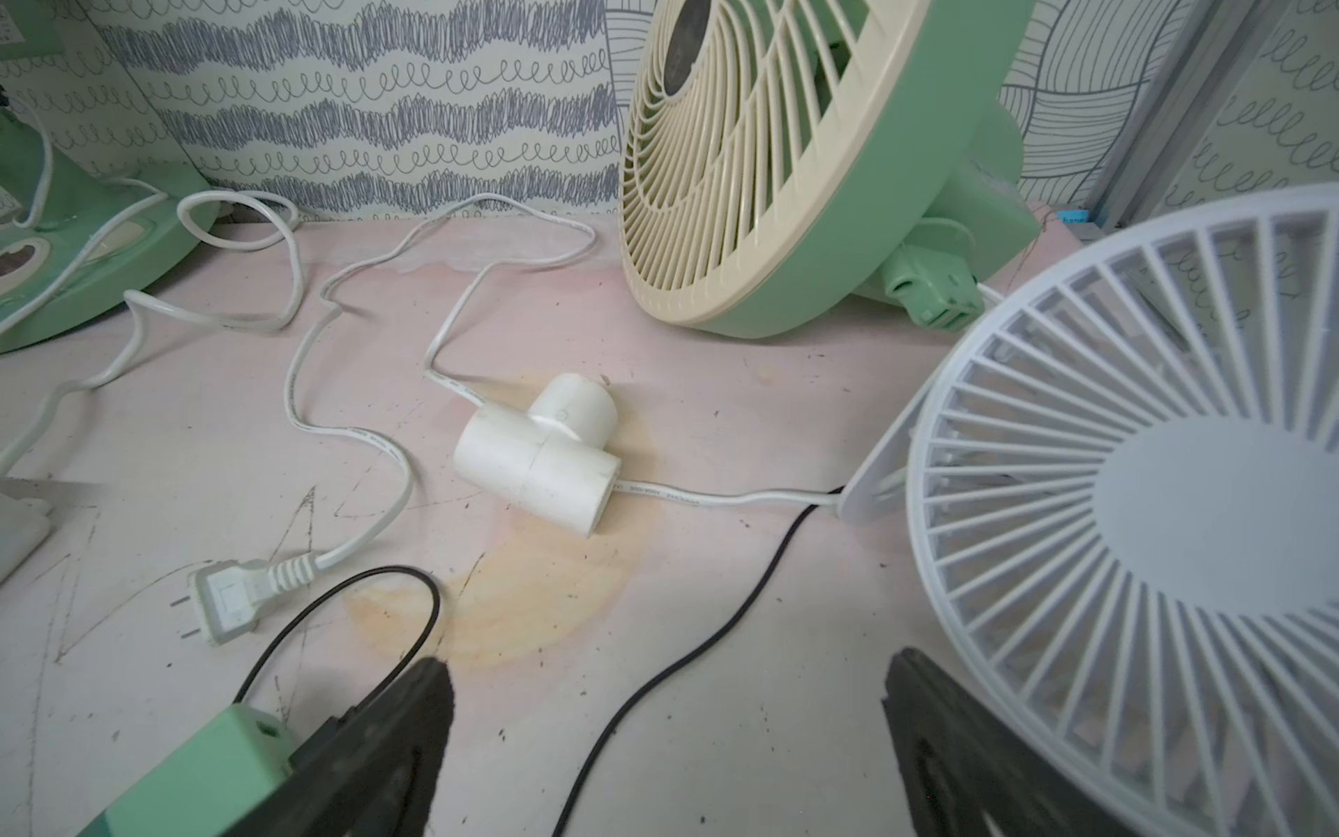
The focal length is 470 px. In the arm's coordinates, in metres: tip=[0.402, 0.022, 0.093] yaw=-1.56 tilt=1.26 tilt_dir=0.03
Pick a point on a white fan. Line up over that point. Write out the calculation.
White fan: at (1130, 508)
Spot straight below the gripper: (678, 766)
Offset right in the picture ≈ 0.107 m
Offset up in the picture ≈ 0.032 m
Picture right, in the arm's axes = (cos(yaw), sin(yaw)) = (cos(-1.56), sin(-1.56)) = (0.011, -1.000)
Picture up, in the arm's axes = (-sin(yaw), cos(yaw)) = (1.000, 0.011)
Move = offset right × picture right + offset up × picture up = 0.107 × (0.011, -1.000) + 0.032 × (1.000, 0.011) = (0.033, -0.107) m
New position = tip + move = (0.402, 0.022) + (0.033, -0.107) = (0.435, -0.085) m
Distance to move = √(0.033² + (-0.107)²) = 0.112 m
Lined up before moving (within 0.02 m)? 0.112 ≥ 0.02, so no
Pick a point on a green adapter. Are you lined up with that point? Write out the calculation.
Green adapter: at (210, 767)
Spot straight below the gripper: (678, 766)
Offset right in the picture ≈ -0.133 m
Offset up in the picture ≈ -0.005 m
Picture right, in the arm's axes = (cos(yaw), sin(yaw)) = (cos(-1.56), sin(-1.56)) = (0.011, -1.000)
Picture up, in the arm's axes = (-sin(yaw), cos(yaw)) = (1.000, 0.011)
Move = offset right × picture right + offset up × picture up = -0.133 × (0.011, -1.000) + (-0.005) × (1.000, 0.011) = (-0.006, 0.133) m
New position = tip + move = (0.402, 0.022) + (-0.006, 0.133) = (0.396, 0.155) m
Distance to move = √((-0.006)² + 0.133²) = 0.133 m
Lined up (within 0.02 m)? 0.133 ≥ 0.02, so no
